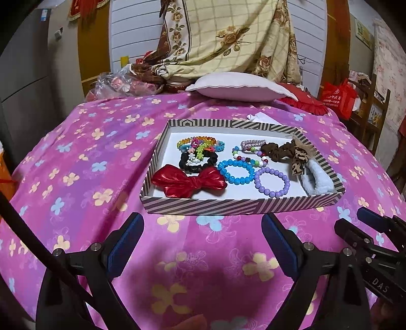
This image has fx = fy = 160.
Input: Which object lies further away from the lens, point (206, 109) or the bed cover at (83, 165)?
Output: point (206, 109)
Input: Which object lies further away from the lens, point (205, 68) or point (259, 239)?
Output: point (205, 68)
Input: Which object lies further away from the lens, point (139, 263) or point (254, 231)?
Output: point (254, 231)
Input: Which object lies further away from the lens, point (105, 125) or point (92, 221)?
Output: point (105, 125)
